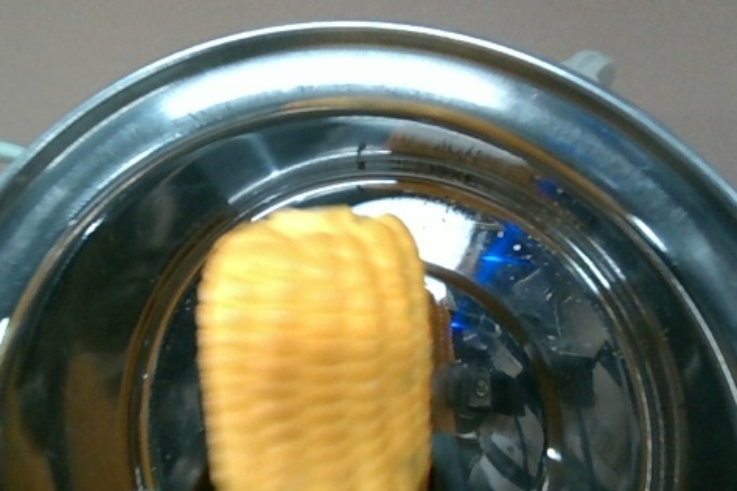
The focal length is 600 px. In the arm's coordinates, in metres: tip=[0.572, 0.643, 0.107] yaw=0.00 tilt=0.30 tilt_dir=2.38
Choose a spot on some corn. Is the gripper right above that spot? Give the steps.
Corn: pixel (311, 314)
Going straight down, the gripper lands at: (329, 465)
Gap right in the picture ≈ 0.012 m (as if seen from straight overhead; perspective puts the point's pixel left of the landing spot)
Gap up in the picture ≈ 0.042 m
Picture right, in the arm's axes = (cos(yaw), sin(yaw)) = (cos(0.00), sin(0.00)) = (1.000, 0.000)
Picture up, in the arm's axes = (-sin(yaw), cos(yaw)) = (0.000, 1.000)
Move = gap right × picture right + gap up × picture up = 0.012 × (1.000, 0.000) + 0.042 × (0.000, 1.000) = (0.012, 0.042) m
Goal = tip + move = (0.572, 0.643) + (0.012, 0.042) = (0.584, 0.685) m
Distance to move = √(0.012² + 0.042²) = 0.044 m
Lined up (within 0.02 m)? 0.044 ≥ 0.02, so no
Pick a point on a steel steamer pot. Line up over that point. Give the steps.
Steel steamer pot: pixel (664, 364)
Going straight down, the gripper lands at: (329, 465)
Gap right in the picture ≈ 0.092 m
Gap up in the picture ≈ 0.025 m
Picture right, in the arm's axes = (cos(yaw), sin(yaw)) = (cos(0.00), sin(0.00)) = (1.000, 0.000)
Picture up, in the arm's axes = (-sin(yaw), cos(yaw)) = (0.000, 1.000)
Move = gap right × picture right + gap up × picture up = 0.092 × (1.000, 0.000) + 0.025 × (0.000, 1.000) = (0.092, 0.025) m
Goal = tip + move = (0.572, 0.643) + (0.092, 0.025) = (0.664, 0.668) m
Distance to move = √(0.092² + 0.025²) = 0.095 m
Lined up before moving (within 0.02 m)? 0.095 ≥ 0.02, so no
